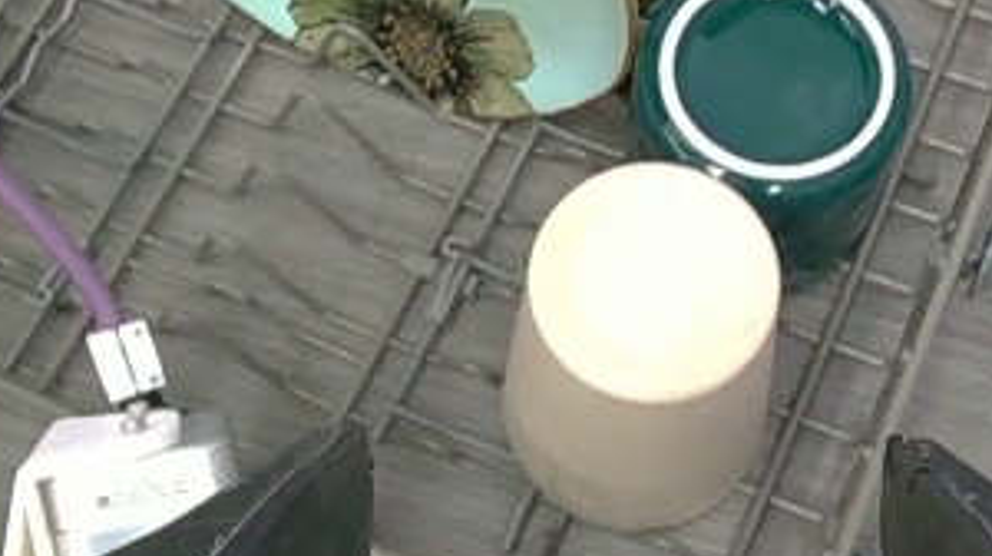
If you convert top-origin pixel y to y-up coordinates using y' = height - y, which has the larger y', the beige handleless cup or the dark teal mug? the dark teal mug
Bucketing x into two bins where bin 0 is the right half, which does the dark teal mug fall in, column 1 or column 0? column 0
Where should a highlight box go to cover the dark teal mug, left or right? right
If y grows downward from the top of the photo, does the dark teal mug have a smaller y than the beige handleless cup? yes
